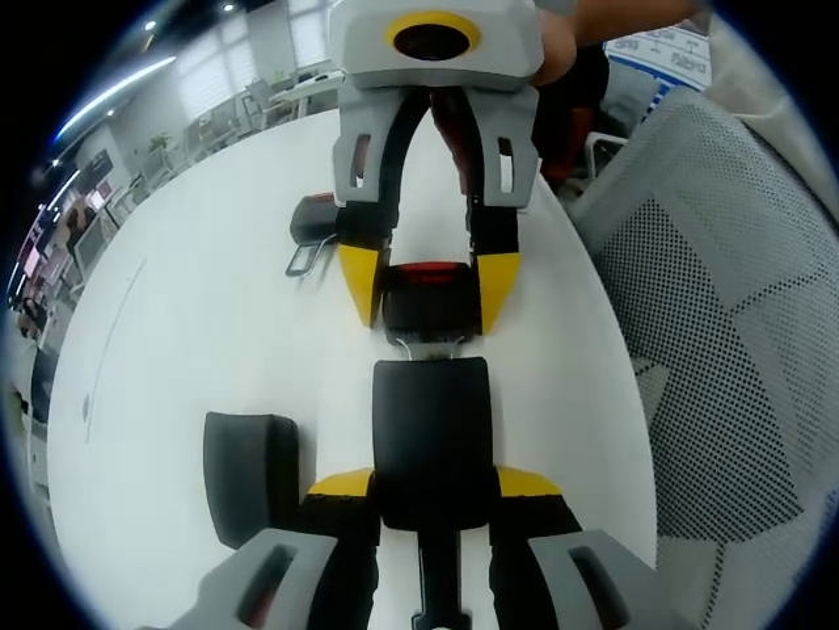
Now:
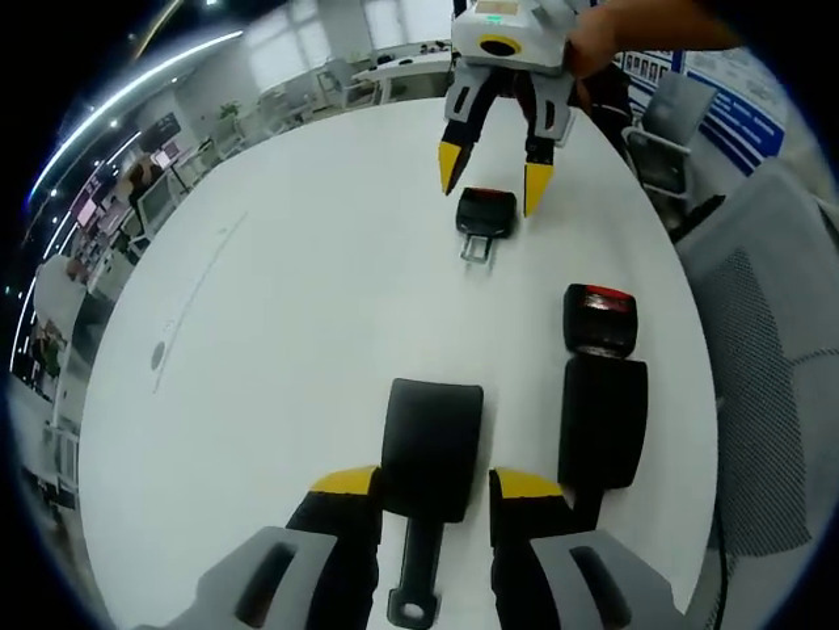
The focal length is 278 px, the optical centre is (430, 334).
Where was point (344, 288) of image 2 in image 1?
[196, 326]
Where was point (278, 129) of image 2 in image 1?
[201, 159]
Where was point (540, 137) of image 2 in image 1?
moved
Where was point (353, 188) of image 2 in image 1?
[221, 221]
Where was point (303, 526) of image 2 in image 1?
on the gripper
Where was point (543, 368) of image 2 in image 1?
[358, 389]
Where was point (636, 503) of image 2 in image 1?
hidden
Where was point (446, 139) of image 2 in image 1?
moved
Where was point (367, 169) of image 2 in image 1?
[238, 199]
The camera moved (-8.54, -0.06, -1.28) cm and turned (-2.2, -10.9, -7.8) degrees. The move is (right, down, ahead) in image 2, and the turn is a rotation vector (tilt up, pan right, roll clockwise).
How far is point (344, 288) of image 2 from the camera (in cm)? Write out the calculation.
Same point in image 1: (196, 326)
Lens distortion: too large to triangulate
Estimated depth ~ 21.5 cm
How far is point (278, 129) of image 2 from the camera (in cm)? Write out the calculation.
Same point in image 1: (201, 159)
Lens distortion: too large to triangulate
Estimated depth ~ 187.6 cm
